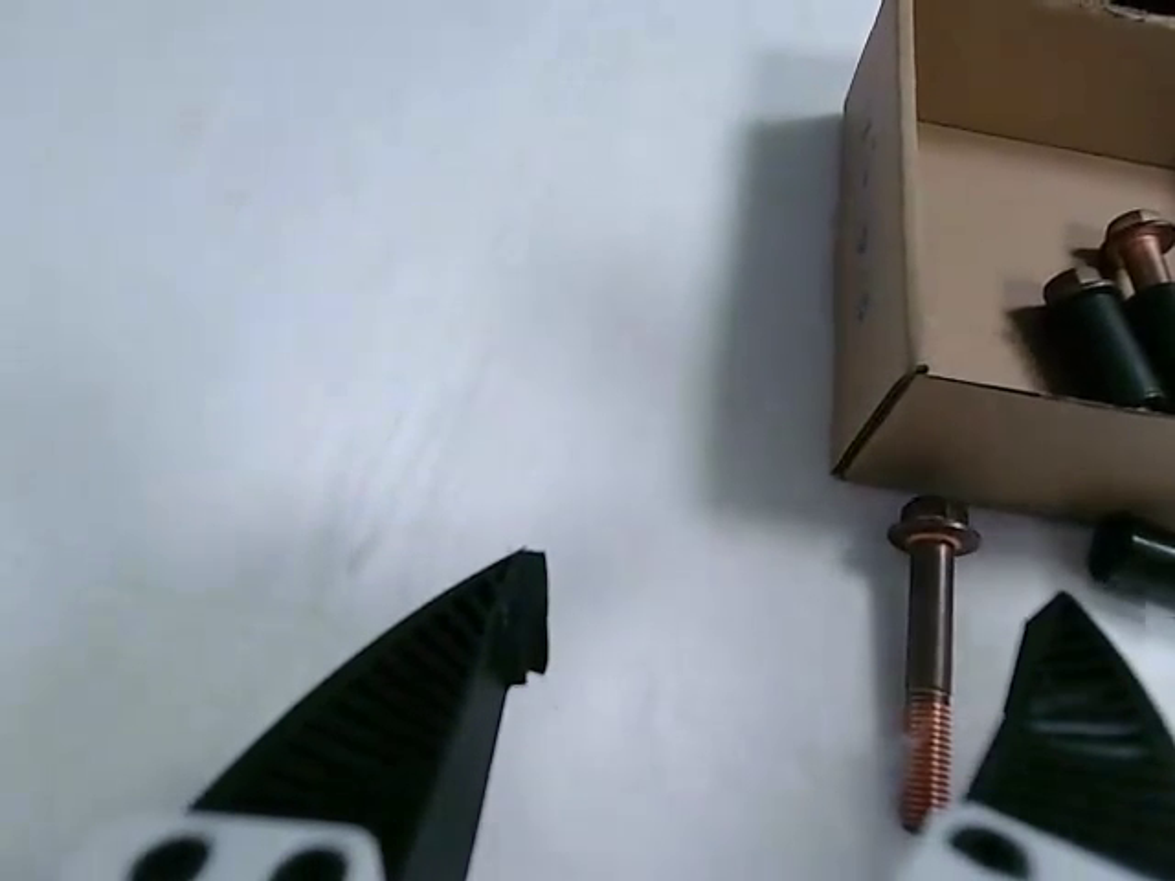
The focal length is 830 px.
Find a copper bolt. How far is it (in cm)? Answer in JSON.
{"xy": [1141, 237], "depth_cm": 24.9}
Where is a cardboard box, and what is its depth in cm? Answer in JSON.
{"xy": [1010, 123], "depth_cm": 28.3}
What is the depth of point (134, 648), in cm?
18.1
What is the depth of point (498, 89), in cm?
28.6
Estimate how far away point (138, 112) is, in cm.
26.7
